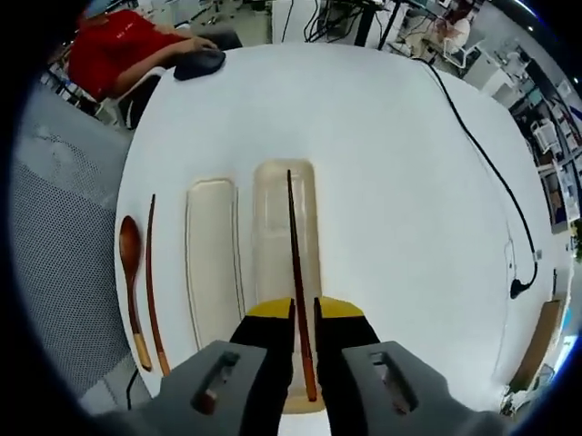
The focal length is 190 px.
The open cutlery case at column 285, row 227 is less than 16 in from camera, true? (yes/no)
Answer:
Yes.
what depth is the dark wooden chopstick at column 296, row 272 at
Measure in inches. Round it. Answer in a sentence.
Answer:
The dark wooden chopstick at column 296, row 272 lies at roughly 6 in from the camera.
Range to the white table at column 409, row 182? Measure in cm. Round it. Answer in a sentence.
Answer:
Along the camera's viewing axis, the white table at column 409, row 182 is 19 cm out.
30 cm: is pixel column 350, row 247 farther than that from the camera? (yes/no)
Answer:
No.
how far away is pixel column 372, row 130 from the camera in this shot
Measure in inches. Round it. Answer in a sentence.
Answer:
Measured from the camera, pixel column 372, row 130 is 8 in away.
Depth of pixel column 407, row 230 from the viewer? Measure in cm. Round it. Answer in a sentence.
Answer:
The distance from the camera to pixel column 407, row 230 is 18 cm.
